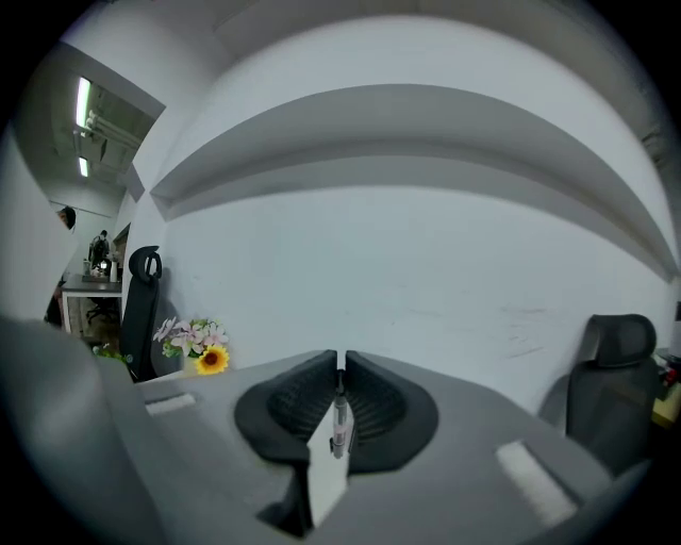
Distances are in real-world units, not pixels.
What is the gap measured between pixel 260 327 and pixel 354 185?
0.446 meters

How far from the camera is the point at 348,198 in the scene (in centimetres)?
36.6

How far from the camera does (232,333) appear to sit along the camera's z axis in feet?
1.402

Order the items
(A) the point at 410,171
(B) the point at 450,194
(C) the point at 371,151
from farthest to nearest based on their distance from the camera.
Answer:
(C) the point at 371,151 > (A) the point at 410,171 > (B) the point at 450,194

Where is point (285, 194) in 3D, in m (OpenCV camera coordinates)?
(-0.158, -0.216, 0.414)

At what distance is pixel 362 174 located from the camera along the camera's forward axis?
362mm

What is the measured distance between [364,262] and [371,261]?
0.053ft

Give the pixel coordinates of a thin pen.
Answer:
(337, 423)

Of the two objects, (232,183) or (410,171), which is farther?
(232,183)

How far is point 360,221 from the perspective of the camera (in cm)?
35.5

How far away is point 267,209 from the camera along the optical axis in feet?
1.397

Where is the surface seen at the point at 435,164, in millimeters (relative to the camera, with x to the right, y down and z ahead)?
(230, -261, 318)

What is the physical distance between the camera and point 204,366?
295mm

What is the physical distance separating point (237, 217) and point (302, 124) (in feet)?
1.120

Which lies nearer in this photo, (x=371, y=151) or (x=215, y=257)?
(x=371, y=151)

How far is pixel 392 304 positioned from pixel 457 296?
140 millimetres

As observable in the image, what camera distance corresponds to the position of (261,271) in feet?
1.352

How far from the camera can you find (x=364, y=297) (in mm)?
340
